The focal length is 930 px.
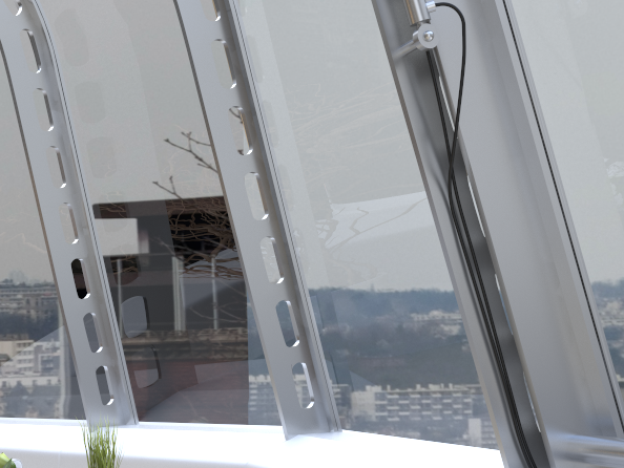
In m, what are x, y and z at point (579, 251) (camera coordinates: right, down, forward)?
(0.75, 0.05, 2.71)

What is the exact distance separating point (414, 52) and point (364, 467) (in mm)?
1501

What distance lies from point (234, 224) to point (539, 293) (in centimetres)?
168

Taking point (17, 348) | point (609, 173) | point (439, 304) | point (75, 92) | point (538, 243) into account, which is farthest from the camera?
point (17, 348)

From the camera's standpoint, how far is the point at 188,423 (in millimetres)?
4817

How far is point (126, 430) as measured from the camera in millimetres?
4707

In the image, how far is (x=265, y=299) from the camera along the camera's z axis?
414cm

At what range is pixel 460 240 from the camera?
2.70 m

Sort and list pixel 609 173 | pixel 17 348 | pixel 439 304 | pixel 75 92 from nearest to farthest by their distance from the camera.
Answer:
1. pixel 609 173
2. pixel 439 304
3. pixel 75 92
4. pixel 17 348

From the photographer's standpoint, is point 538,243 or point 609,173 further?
point 538,243

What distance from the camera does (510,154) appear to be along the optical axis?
107 inches

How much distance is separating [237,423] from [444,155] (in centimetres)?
238

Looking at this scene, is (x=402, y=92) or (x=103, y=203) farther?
(x=103, y=203)

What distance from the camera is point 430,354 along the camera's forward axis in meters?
3.49

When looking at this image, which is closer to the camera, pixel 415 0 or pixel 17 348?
pixel 415 0

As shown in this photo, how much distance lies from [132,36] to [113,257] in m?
1.14

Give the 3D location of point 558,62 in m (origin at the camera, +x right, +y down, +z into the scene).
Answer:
(0.66, -0.46, 2.61)

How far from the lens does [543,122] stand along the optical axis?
2706 mm

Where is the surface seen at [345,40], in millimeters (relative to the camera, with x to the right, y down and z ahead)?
(116, -702, 3465)

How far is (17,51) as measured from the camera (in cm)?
460

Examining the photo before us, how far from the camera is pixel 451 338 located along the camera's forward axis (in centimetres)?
335

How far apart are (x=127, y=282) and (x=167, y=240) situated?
38 centimetres

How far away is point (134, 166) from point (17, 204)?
2.99ft
